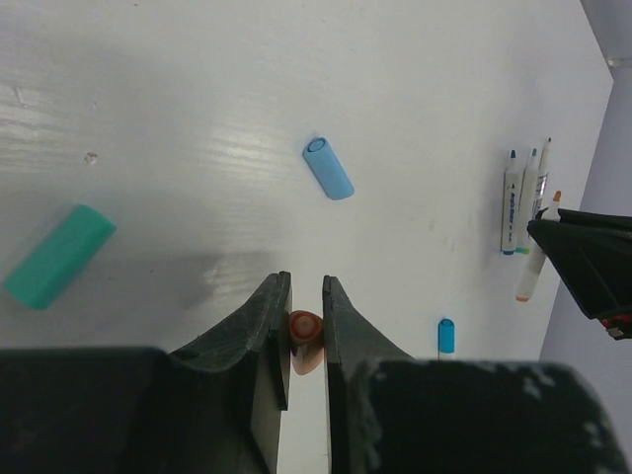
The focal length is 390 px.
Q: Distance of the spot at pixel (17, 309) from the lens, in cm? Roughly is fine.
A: 11 cm
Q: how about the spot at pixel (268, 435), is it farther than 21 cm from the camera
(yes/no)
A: no
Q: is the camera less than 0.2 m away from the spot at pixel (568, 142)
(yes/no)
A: no
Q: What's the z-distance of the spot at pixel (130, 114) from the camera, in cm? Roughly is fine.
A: 12 cm
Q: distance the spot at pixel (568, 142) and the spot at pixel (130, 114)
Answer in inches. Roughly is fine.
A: 21 in
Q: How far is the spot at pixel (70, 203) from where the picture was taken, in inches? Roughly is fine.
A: 4 in
